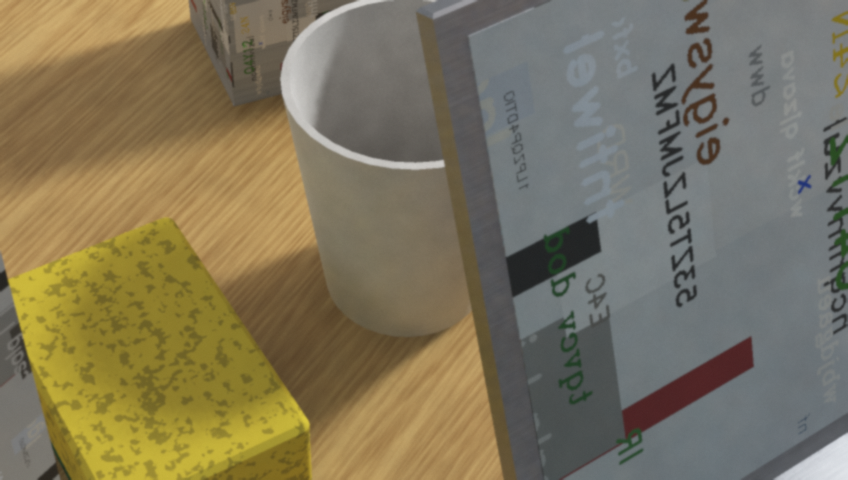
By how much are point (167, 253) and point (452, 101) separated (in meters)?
0.19

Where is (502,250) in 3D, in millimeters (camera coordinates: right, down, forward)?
(21, 3, 429)

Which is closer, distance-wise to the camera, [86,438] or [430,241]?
[86,438]

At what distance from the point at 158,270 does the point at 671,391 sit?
0.18 metres

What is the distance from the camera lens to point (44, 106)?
2.177 feet

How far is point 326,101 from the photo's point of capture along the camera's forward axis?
0.57 m

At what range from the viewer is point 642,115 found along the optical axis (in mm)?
439

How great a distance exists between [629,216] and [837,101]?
0.270ft

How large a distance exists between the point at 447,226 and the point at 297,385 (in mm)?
87

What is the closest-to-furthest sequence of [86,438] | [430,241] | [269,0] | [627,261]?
1. [627,261]
2. [86,438]
3. [430,241]
4. [269,0]

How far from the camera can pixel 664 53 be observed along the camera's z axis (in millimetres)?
435

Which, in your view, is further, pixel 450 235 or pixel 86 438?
pixel 450 235

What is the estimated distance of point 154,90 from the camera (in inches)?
26.45

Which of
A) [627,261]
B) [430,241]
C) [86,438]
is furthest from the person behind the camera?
[430,241]

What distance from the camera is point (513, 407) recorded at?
1.487ft

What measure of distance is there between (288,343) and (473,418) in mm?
75

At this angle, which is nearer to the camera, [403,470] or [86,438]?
[86,438]

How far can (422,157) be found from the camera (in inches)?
23.72

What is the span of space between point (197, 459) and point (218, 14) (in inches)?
8.51

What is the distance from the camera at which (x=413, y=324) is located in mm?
579

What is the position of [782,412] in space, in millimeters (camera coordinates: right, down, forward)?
(119, 57, 522)

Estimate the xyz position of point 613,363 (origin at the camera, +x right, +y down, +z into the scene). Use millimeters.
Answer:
(56, 37, 469)

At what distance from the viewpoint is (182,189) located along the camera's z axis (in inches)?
24.94
